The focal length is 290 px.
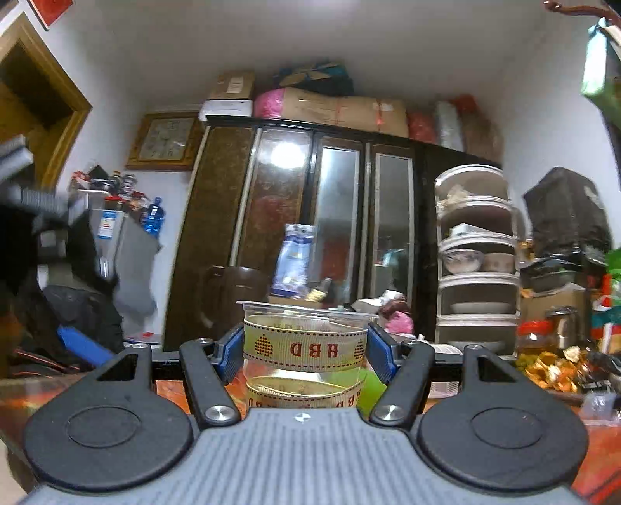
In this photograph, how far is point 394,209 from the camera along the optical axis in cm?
149.2

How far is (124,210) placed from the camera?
1408 mm

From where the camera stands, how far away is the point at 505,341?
0.56 meters

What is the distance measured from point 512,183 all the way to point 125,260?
2403 millimetres

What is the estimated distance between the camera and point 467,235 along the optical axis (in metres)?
0.63

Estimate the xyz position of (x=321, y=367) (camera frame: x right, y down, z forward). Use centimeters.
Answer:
(0.6, 4.3, 11.0)

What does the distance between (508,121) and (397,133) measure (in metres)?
0.84

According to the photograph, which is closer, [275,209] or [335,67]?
[275,209]

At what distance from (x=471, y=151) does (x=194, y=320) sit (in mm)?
1949

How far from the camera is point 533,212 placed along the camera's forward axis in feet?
3.08

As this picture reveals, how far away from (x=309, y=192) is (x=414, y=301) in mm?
782

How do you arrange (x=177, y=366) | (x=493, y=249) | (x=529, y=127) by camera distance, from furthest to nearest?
(x=529, y=127), (x=493, y=249), (x=177, y=366)

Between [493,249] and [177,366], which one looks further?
[493,249]

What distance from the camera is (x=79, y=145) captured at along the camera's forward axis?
55.65 inches

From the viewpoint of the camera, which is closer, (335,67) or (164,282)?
(335,67)

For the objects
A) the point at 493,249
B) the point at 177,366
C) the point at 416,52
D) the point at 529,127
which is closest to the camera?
the point at 177,366

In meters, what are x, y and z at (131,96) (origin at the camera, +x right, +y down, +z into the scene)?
(-1.517, -1.418, 1.866)

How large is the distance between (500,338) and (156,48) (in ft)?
8.44

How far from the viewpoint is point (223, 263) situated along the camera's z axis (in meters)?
1.38

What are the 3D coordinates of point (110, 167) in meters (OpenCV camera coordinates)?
(-1.593, -0.745, 1.856)

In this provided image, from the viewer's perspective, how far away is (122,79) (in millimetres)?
1641

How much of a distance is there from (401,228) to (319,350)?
1460mm

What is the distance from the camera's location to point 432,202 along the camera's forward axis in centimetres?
148.8
